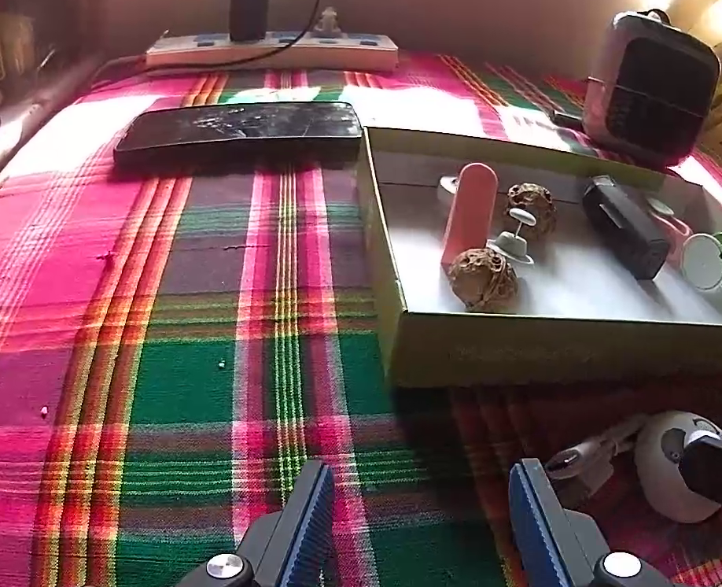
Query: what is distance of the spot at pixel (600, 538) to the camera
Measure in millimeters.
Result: about 77 mm
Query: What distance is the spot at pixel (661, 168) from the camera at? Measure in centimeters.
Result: about 38.7 cm
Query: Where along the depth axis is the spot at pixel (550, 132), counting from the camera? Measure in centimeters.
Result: about 39.2 cm
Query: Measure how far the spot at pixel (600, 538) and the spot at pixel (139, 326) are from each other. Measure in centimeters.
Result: about 17.3 cm
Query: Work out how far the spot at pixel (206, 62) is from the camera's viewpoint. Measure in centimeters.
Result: about 42.9 cm
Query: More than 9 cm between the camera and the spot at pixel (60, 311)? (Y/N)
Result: Y
